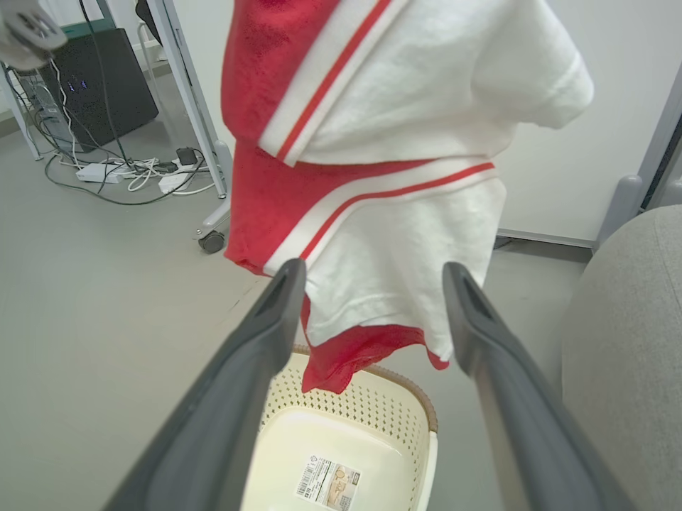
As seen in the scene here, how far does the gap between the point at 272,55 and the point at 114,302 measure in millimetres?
924

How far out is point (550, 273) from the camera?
2.437 feet

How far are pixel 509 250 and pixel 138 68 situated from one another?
85.74 inches

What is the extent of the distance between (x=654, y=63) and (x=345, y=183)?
25.03 inches

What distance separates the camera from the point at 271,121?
13.0cm

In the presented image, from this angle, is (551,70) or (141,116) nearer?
(551,70)

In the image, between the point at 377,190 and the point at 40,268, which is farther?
the point at 40,268

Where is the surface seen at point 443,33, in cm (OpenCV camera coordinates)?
(3.4, -7.3, 10.9)

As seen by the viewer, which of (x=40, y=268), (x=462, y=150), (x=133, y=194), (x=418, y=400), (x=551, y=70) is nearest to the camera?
(x=551, y=70)

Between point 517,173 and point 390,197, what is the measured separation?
0.630 m

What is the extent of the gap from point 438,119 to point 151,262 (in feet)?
3.286

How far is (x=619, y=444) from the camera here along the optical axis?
244 millimetres

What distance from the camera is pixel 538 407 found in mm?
58

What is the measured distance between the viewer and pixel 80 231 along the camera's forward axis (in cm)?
115.5

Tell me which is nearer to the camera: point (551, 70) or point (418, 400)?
point (551, 70)

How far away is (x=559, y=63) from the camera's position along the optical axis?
0.362 ft

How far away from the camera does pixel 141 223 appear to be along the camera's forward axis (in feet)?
3.726

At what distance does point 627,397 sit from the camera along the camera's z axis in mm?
255

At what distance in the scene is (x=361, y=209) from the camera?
16.3 cm

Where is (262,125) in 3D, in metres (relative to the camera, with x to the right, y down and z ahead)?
(-0.029, -0.048, 0.132)

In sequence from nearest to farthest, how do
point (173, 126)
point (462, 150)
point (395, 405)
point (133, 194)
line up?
point (462, 150) < point (395, 405) < point (133, 194) < point (173, 126)

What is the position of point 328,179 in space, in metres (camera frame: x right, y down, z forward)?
(-0.006, -0.034, 0.157)

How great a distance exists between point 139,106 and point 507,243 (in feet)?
6.936
